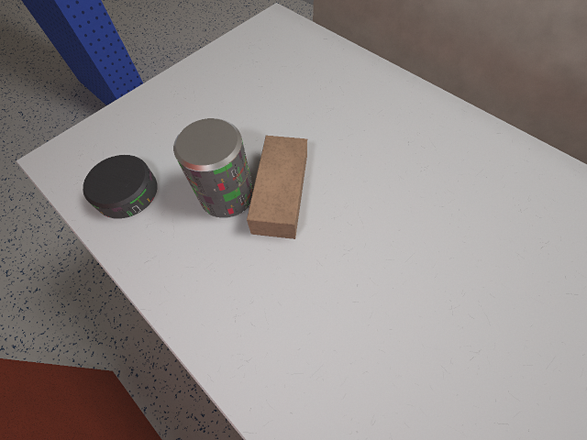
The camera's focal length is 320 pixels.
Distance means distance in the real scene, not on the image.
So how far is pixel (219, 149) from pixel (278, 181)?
~0.090m
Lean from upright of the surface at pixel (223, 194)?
~0°
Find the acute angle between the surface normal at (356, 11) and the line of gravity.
~90°
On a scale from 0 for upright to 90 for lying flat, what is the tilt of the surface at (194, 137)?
~90°
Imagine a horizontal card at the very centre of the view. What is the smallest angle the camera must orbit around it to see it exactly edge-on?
~62°
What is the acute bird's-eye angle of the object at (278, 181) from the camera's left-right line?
~83°
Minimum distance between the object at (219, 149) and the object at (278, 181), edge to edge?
~0.007m
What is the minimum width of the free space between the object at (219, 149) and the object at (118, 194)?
~0.060m
